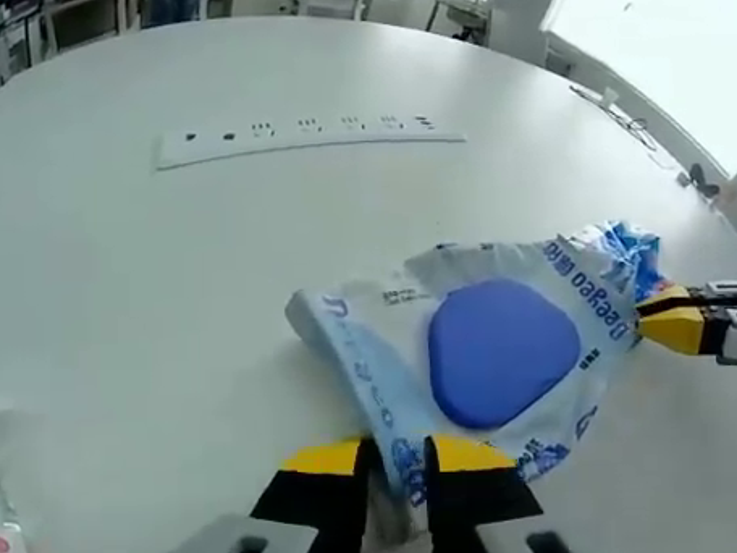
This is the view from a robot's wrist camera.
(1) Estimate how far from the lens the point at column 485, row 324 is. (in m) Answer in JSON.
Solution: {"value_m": 0.170}
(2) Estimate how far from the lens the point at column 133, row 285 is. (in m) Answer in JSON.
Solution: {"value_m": 0.149}
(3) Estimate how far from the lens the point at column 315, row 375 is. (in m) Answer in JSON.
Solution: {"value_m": 0.146}
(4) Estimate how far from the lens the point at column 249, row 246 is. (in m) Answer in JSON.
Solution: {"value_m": 0.182}
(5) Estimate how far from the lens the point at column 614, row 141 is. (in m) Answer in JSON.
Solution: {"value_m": 0.617}
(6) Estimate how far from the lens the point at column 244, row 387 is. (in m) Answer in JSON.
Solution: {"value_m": 0.135}
